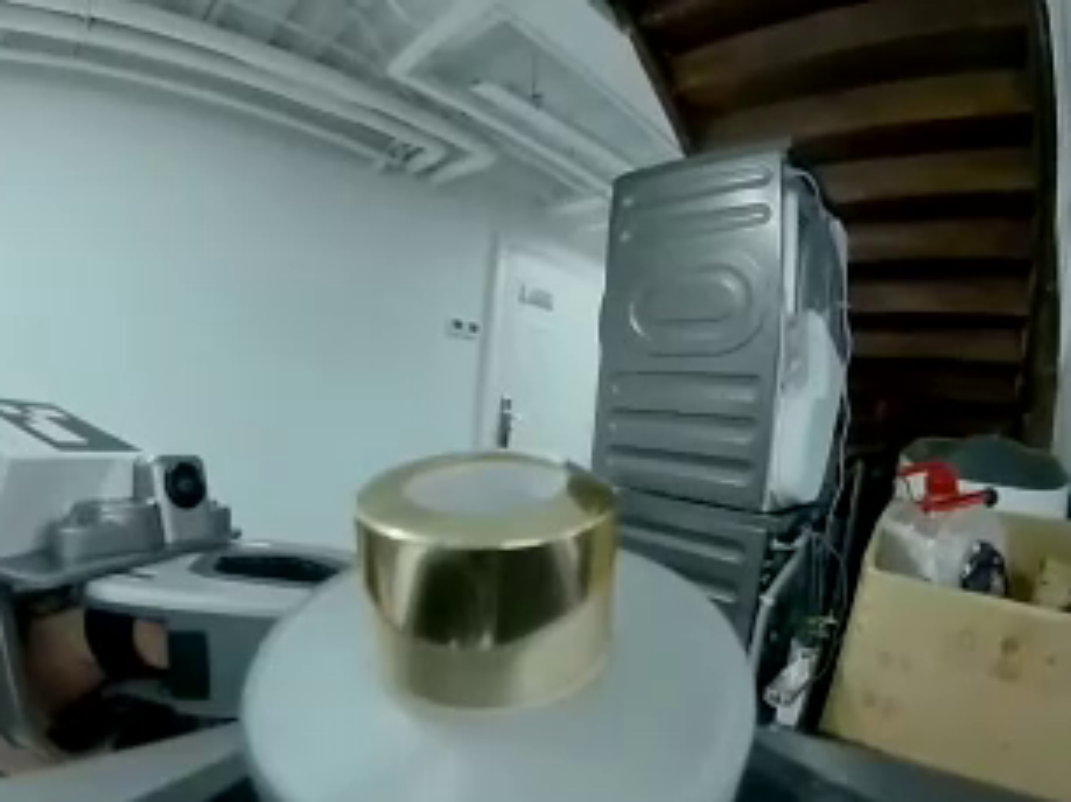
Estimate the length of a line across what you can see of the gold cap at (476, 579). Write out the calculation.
True span: about 2.7 cm
Opposite edges: (358, 579), (614, 579)
Apparent span = 614 - 358 = 256 px
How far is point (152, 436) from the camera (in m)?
1.869
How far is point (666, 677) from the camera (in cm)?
6.2
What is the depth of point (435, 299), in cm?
266.1
